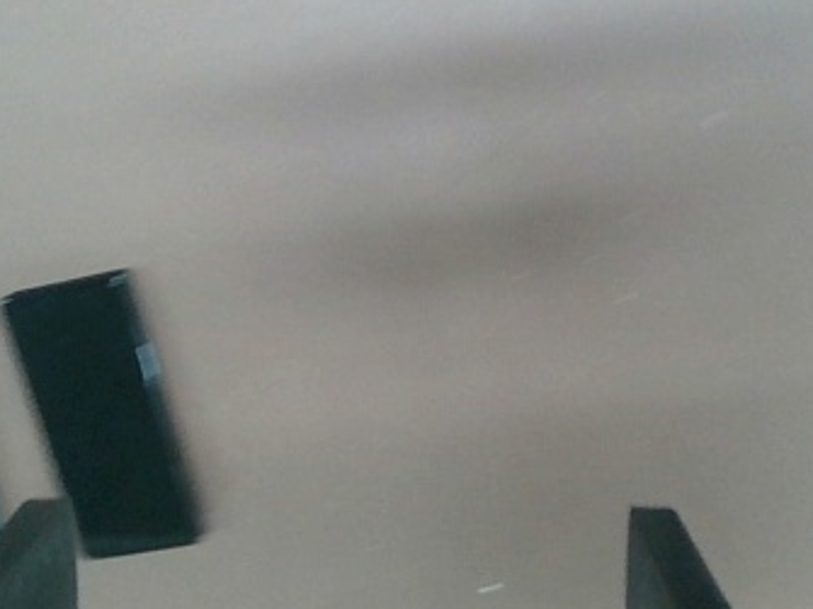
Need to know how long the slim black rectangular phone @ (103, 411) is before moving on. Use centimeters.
16.0 centimeters

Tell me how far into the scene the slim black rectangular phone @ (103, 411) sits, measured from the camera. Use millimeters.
506 millimeters

